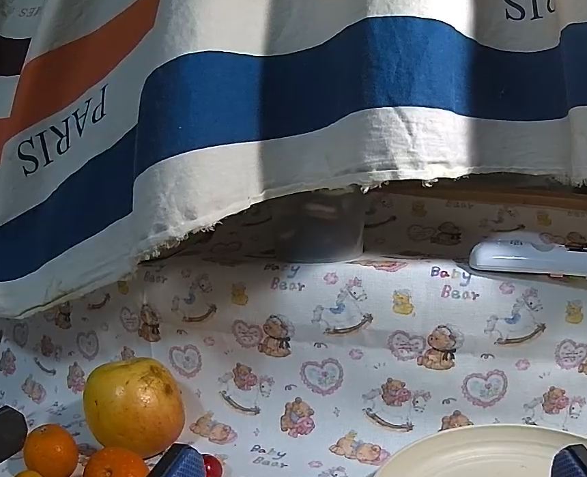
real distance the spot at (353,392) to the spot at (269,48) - 0.276 m.
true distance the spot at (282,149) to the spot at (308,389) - 0.192 m.
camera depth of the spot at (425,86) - 0.242 m.
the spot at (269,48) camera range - 0.290 m.
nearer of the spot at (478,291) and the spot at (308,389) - The spot at (478,291).
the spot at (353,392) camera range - 0.318 m.
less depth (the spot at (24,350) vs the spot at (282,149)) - The spot at (282,149).
